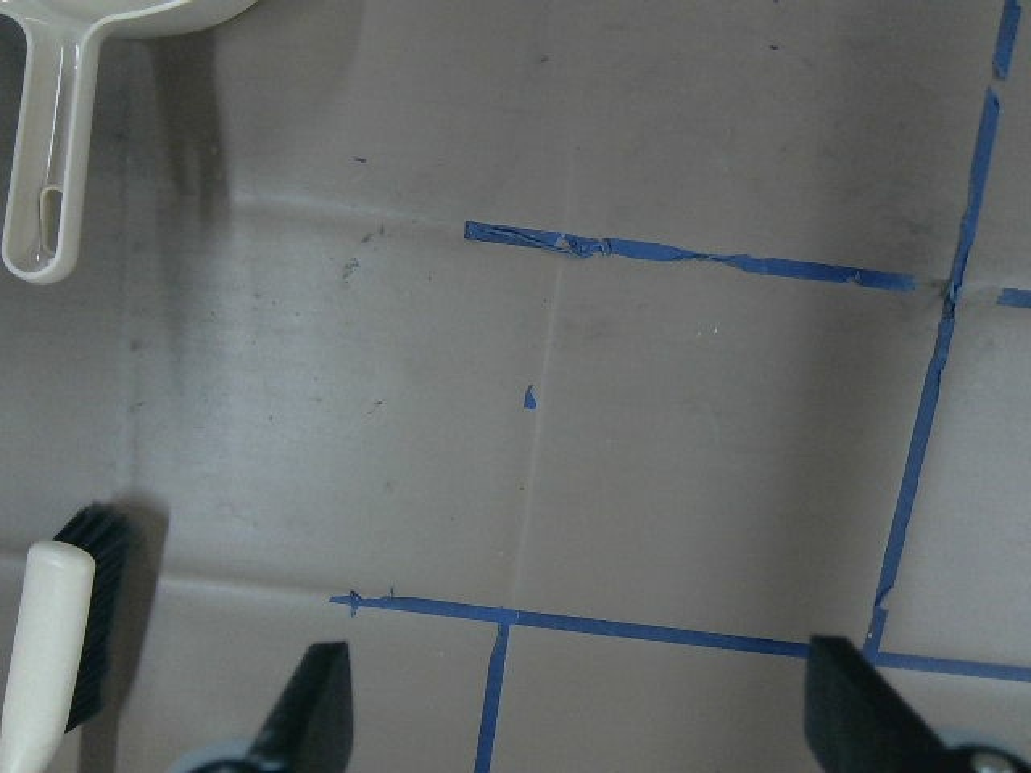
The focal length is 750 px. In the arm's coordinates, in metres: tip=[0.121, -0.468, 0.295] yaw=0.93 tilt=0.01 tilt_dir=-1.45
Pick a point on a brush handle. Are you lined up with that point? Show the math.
Brush handle: at (58, 570)
Spot straight below the gripper: (544, 422)
Offset right in the picture ≈ -0.277 m
Offset up in the picture ≈ -0.072 m
Picture right, in the arm's axes = (cos(yaw), sin(yaw)) = (cos(0.93), sin(0.93)) = (0.598, 0.802)
Picture up, in the arm's axes = (-sin(yaw), cos(yaw)) = (-0.802, 0.598)
Move = offset right · picture right + offset up · picture up = -0.277 · (0.598, 0.802) + (-0.072) · (-0.802, 0.598) = (-0.108, -0.265) m
New position = tip + move = (0.121, -0.468) + (-0.108, -0.265) = (0.013, -0.733) m
Distance to move = √((-0.108)² + (-0.265)²) = 0.286 m
Lined up (within 0.02 m)? 0.286 ≥ 0.02, so no
